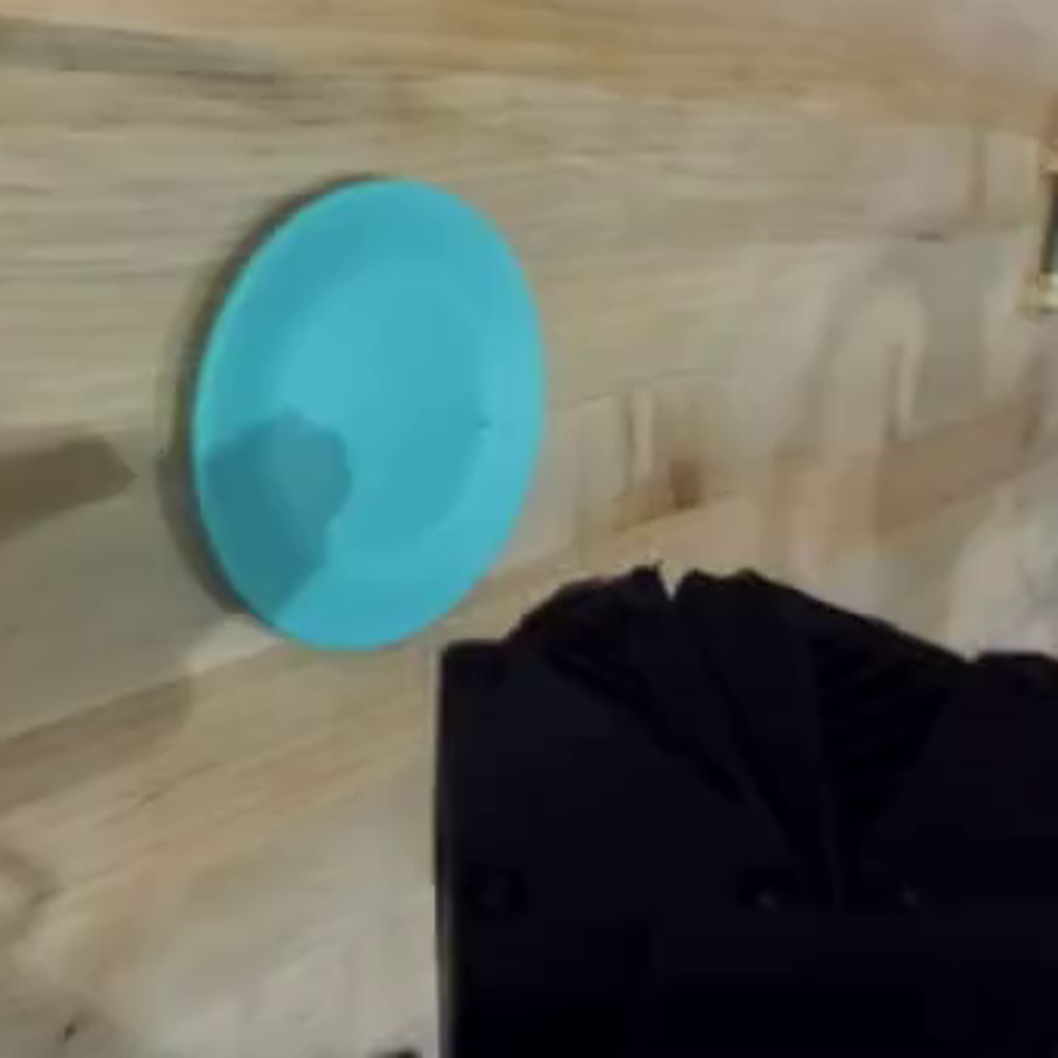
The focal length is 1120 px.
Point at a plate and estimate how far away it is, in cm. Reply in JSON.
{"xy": [371, 380], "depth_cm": 27.3}
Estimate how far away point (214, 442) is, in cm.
24.2
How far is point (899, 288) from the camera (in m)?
0.483
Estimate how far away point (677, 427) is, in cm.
38.3
